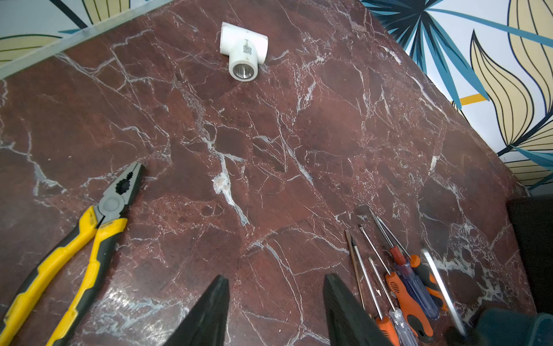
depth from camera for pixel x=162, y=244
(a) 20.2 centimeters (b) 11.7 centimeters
(a)
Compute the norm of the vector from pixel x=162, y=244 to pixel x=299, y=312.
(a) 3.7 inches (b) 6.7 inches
(b)
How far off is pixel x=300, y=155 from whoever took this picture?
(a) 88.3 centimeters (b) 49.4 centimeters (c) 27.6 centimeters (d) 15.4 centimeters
(c)
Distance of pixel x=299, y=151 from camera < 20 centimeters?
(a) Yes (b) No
(b)
